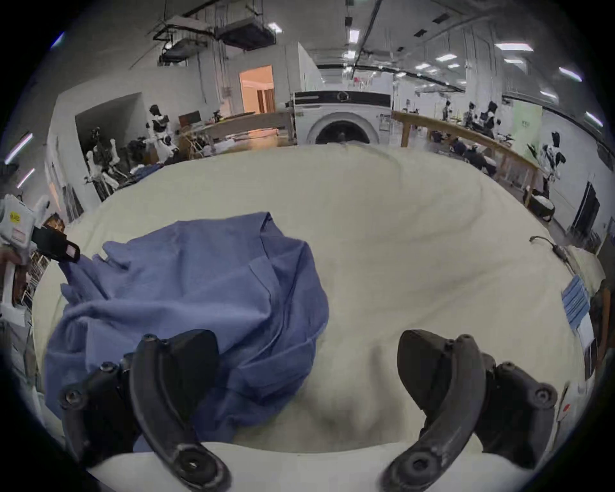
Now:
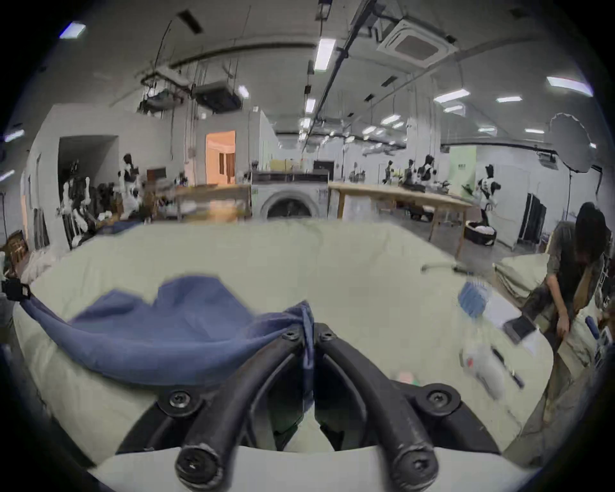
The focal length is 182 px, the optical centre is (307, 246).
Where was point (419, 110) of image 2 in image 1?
[478, 53]
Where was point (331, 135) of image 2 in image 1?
[379, 68]
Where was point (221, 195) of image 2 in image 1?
[259, 123]
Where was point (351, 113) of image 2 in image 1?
[401, 47]
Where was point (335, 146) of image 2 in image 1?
[384, 81]
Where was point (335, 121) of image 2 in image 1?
[384, 54]
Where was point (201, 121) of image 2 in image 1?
[231, 60]
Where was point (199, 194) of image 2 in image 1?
[234, 124]
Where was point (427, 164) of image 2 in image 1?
[490, 112]
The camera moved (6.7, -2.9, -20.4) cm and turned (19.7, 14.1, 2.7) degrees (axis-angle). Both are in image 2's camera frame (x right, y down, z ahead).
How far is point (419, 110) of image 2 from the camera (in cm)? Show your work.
Match in image 1: (478, 53)
Lens distortion: too large to triangulate
Depth by eye ≈ 427.5 cm
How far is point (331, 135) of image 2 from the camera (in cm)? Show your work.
Match in image 1: (379, 68)
Lens distortion: too large to triangulate
Depth by eye ≈ 702.1 cm
